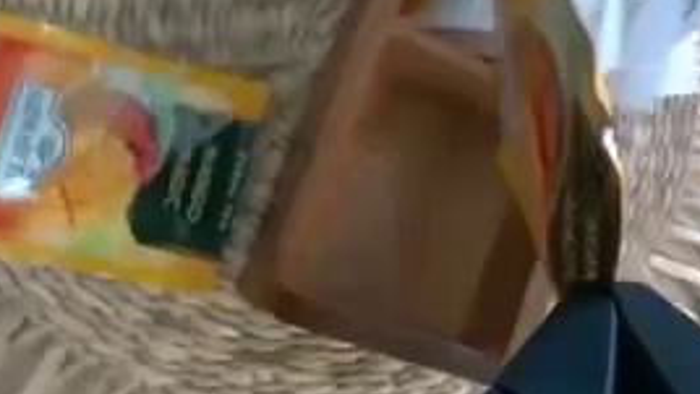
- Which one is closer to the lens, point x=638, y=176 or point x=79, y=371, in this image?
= point x=79, y=371
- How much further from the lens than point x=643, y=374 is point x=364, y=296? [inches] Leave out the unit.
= 5.9
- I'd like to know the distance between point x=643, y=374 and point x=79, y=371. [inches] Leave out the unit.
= 8.0
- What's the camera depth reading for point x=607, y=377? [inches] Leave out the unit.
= 2.9
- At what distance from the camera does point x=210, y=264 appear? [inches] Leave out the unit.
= 10.2
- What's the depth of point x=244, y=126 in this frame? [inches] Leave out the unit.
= 10.3
